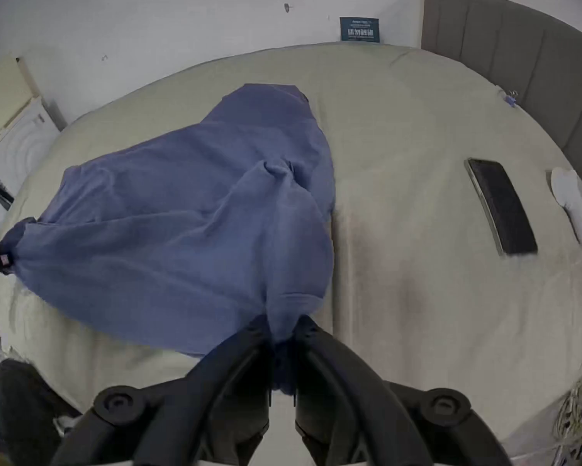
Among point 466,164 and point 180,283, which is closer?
point 180,283

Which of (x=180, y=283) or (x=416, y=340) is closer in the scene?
(x=416, y=340)

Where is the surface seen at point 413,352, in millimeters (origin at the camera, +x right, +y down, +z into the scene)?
(96, 95, 140)

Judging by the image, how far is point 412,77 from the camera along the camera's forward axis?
0.367 metres

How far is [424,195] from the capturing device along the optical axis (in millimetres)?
208

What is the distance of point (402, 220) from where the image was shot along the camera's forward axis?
198 millimetres

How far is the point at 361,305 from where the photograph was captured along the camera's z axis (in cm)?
16.7

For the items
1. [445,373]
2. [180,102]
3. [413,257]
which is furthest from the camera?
[180,102]

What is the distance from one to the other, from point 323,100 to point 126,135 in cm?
46.2

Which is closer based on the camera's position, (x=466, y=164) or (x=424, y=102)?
(x=466, y=164)

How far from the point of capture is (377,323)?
0.514ft

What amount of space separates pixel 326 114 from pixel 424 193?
0.630 feet

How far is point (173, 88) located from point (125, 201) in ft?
1.853

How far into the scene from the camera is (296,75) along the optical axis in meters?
0.426

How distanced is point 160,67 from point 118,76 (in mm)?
289

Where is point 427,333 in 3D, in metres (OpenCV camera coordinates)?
(0.111, 0.082, 0.145)

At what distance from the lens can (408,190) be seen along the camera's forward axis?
8.45 inches

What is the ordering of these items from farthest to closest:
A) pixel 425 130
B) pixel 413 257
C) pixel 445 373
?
pixel 425 130 → pixel 413 257 → pixel 445 373

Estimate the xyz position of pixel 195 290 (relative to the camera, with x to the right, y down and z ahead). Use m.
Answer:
(-0.087, 0.053, 0.185)

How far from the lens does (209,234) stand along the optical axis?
0.688 ft

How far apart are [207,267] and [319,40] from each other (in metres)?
1.023

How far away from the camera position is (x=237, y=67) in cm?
56.6

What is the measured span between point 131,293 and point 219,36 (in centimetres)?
105.3
